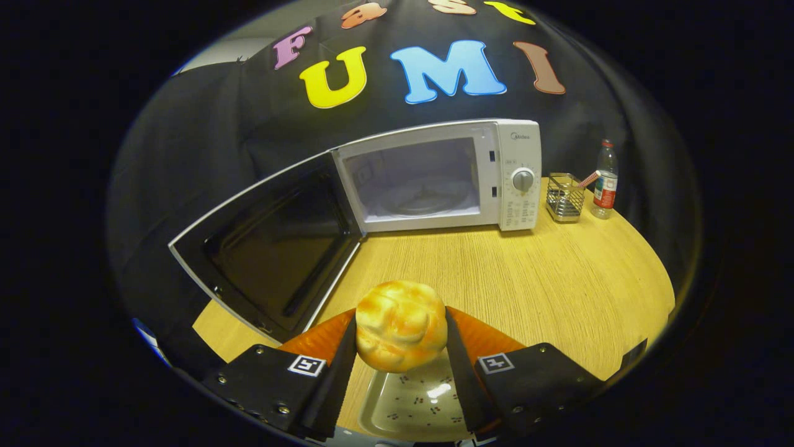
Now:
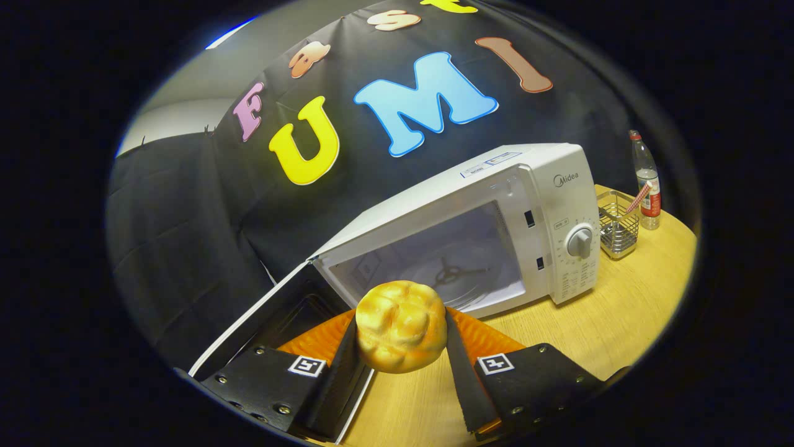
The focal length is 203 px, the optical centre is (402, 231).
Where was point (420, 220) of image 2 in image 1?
[422, 137]
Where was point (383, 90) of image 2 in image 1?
[417, 54]
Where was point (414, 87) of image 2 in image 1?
[444, 59]
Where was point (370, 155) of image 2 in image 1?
[388, 97]
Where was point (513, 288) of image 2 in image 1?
[471, 210]
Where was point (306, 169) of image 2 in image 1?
[329, 97]
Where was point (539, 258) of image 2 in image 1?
[494, 187]
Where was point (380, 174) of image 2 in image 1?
[391, 113]
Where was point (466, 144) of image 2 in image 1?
[468, 110]
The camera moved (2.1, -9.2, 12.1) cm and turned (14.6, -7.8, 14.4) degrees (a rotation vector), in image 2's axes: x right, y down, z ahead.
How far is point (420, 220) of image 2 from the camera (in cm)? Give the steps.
Match in image 1: (422, 137)
Lens distortion: too large to triangulate
Depth: about 21.0 cm
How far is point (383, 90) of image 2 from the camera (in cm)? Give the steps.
Match in image 1: (417, 54)
Lens distortion: too large to triangulate
Depth: about 45.4 cm
